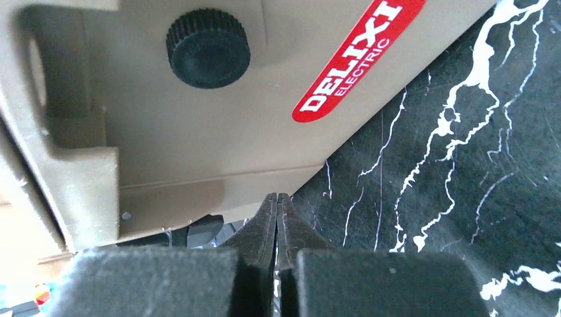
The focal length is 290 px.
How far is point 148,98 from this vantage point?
10.4cm

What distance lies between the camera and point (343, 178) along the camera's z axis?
22.3cm

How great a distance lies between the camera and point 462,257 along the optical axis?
151mm

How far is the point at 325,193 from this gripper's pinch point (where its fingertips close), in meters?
0.101

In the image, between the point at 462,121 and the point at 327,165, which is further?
the point at 327,165

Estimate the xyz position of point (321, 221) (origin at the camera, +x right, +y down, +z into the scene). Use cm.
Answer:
(3.5, 5.2, 24.9)

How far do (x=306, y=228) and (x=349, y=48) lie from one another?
0.075 metres

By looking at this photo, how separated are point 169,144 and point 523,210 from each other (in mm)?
163

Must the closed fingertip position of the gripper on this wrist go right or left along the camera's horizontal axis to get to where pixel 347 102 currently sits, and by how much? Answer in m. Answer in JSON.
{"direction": "right", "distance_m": 0.039}

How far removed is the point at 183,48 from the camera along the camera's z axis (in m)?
0.079

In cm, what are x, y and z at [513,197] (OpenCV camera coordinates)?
(10.7, 1.7, 13.0)

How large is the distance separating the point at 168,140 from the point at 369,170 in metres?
0.134

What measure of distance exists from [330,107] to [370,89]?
0.077ft

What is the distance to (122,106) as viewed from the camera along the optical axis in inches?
4.04

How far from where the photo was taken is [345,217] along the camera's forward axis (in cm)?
22.4

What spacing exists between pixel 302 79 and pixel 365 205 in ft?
0.384

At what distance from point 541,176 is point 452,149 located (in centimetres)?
3.9

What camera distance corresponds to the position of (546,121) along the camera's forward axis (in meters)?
0.119

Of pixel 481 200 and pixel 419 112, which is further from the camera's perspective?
pixel 419 112

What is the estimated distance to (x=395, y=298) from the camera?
0.030 metres

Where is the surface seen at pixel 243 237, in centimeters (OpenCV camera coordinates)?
(-1.1, 2.3, 8.6)

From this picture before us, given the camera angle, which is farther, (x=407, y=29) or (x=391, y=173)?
(x=391, y=173)

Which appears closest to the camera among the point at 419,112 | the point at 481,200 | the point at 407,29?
the point at 407,29

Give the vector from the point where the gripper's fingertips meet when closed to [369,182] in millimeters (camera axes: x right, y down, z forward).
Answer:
(64, -4, 52)

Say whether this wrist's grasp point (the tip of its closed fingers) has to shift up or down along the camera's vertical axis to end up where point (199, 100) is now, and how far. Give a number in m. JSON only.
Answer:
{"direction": "up", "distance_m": 0.044}

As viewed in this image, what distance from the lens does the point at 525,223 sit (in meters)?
0.127

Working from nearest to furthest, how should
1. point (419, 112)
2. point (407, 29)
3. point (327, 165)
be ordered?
point (407, 29)
point (419, 112)
point (327, 165)
